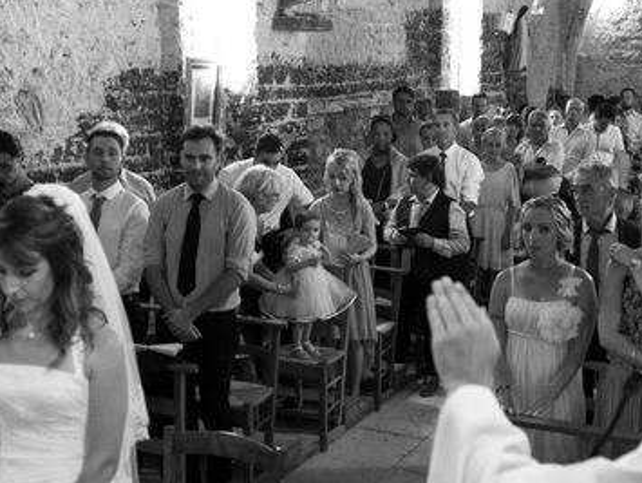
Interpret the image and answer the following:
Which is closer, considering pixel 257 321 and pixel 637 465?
pixel 637 465

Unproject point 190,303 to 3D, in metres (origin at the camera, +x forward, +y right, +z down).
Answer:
(5.34, -0.65, 0.31)

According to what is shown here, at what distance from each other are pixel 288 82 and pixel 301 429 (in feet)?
14.6

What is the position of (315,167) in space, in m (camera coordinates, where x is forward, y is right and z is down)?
(10.94, -0.05, -0.75)

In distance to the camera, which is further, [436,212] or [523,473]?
[436,212]

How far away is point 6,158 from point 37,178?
97 centimetres

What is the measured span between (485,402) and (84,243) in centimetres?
183

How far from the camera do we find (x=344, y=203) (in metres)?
6.87

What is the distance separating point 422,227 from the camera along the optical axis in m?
6.98

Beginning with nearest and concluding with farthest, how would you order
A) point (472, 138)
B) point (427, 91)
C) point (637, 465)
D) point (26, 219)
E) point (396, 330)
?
point (637, 465) → point (26, 219) → point (396, 330) → point (472, 138) → point (427, 91)

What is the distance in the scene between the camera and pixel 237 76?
913 cm

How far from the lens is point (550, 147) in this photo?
32.2ft

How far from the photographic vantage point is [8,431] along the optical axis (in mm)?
2998

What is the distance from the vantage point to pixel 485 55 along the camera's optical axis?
576 inches

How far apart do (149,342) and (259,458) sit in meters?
2.41

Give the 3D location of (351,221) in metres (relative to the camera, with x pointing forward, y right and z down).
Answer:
(6.84, 0.20, -0.13)

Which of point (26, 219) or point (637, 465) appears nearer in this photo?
point (637, 465)

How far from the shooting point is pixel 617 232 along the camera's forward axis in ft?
19.5

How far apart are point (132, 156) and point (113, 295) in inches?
176

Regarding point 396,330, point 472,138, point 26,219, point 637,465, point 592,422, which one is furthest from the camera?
point 472,138

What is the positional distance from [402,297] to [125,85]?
246 centimetres

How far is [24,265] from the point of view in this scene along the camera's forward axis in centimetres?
290

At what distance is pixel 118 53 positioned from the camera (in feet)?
24.8
